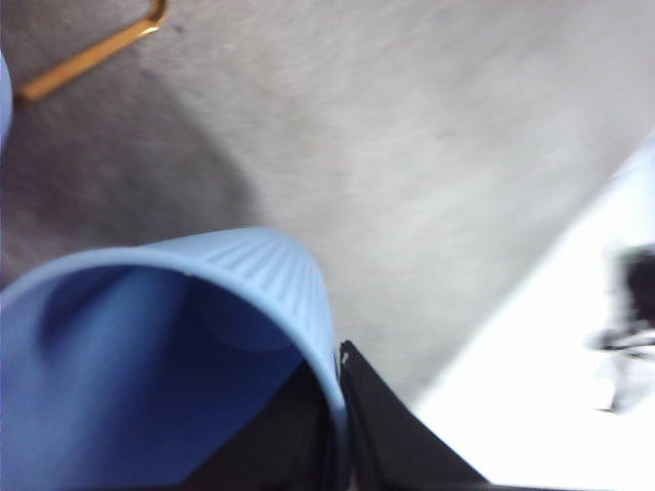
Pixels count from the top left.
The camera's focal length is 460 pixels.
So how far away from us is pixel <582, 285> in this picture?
35.7 centimeters
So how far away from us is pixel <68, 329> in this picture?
11.5 centimeters
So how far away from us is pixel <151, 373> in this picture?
14.7 centimeters
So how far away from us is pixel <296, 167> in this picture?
25.2 centimeters
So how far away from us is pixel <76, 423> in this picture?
11.4 centimeters
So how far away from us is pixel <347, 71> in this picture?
26.2 centimeters
